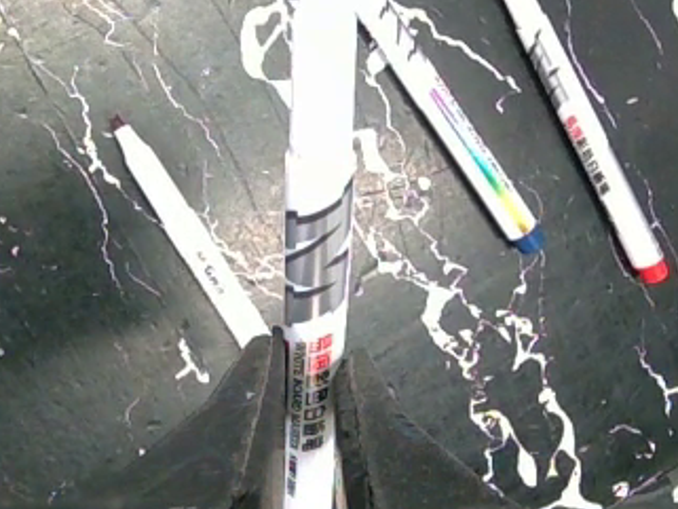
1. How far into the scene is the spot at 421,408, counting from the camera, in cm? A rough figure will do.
Its depth is about 28 cm.
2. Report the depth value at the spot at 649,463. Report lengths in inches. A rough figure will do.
Maybe 12 in.
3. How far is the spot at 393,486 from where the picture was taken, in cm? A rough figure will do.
8 cm.
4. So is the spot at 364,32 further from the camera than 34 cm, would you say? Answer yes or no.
no
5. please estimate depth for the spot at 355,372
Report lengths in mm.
It's roughly 124 mm from the lens.
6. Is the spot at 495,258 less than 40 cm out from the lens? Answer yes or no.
yes
